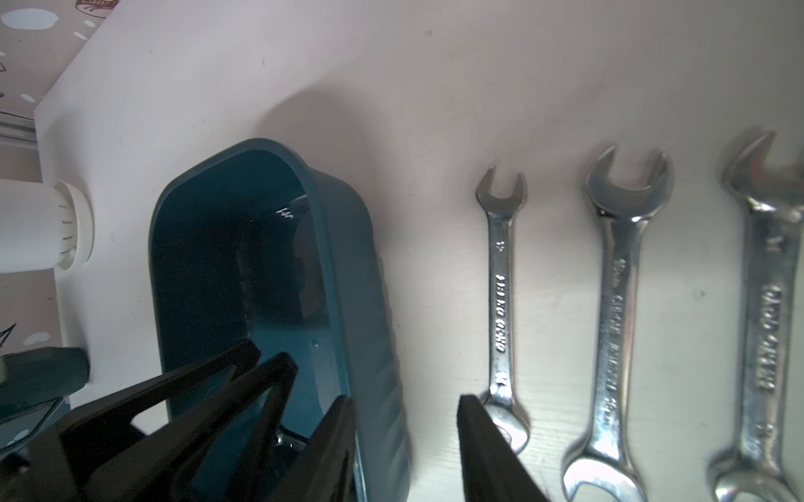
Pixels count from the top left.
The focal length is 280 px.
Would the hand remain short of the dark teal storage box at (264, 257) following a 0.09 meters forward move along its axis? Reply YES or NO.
YES
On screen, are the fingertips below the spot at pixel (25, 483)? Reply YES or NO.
NO.
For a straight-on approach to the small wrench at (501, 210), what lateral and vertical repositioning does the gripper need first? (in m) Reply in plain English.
To point right at the small wrench at (501, 210), I need to shift 0.054 meters right and 0.037 meters up.
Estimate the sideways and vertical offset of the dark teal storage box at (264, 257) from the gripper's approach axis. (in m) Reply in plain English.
In gripper coordinates, pointing the fingers straight at the dark teal storage box at (264, 257) calls for a shift of 0.116 meters left and 0.023 meters down.
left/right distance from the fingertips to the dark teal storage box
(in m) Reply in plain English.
The arm's lateral step to align the jaws with the dark teal storage box is 0.116 meters left.
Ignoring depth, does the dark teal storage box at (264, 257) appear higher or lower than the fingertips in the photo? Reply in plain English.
The dark teal storage box at (264, 257) is higher in the photo.
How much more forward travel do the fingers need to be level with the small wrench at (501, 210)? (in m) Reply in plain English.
The gripper's remaining advance to be level with the small wrench at (501, 210) is 0.086 meters.
